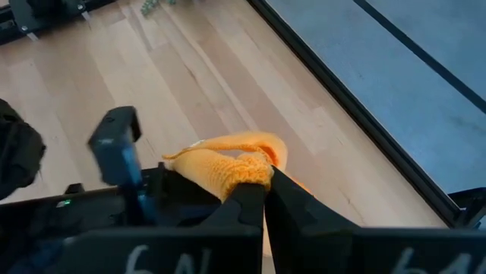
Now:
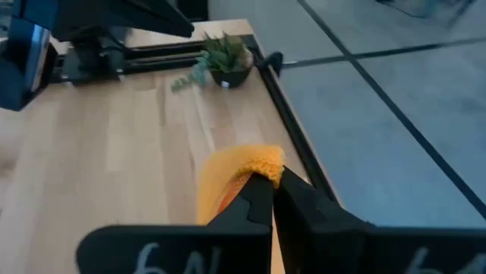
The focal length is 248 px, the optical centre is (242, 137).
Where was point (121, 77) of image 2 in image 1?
[84, 15]
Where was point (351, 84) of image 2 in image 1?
out of view
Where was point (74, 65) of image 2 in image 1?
[26, 14]
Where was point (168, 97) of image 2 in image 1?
[143, 23]
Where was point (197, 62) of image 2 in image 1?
out of view
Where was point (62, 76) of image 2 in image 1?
[22, 28]
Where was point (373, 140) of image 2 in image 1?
[340, 32]
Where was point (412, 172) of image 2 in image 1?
[380, 53]
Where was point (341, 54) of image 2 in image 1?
out of view
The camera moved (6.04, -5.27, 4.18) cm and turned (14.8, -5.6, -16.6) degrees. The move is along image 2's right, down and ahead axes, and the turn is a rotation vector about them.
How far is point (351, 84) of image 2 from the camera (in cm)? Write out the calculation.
Match in image 1: out of view, so can't triangulate
Depth ≈ 185.5 cm
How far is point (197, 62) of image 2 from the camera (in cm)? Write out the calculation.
Match in image 1: out of view, so can't triangulate
Depth ≈ 58.1 cm
